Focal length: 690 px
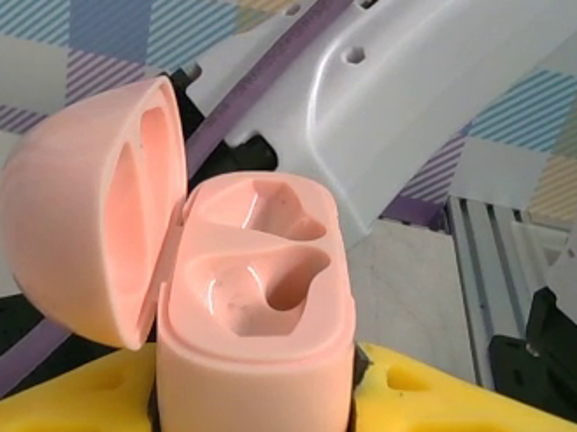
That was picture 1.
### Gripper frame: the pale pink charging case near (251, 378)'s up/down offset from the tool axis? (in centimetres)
Roughly 2.3 centimetres up.

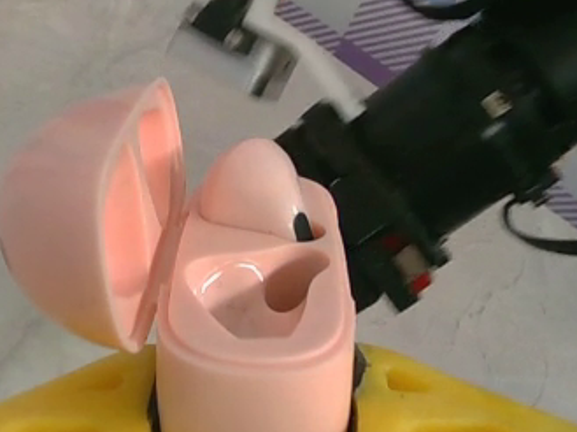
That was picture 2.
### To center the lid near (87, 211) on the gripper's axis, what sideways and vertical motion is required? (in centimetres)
Adjust 1.7 centimetres left and 3.5 centimetres up.

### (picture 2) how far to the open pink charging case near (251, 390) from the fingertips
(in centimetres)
My estimate: 2.9 centimetres.

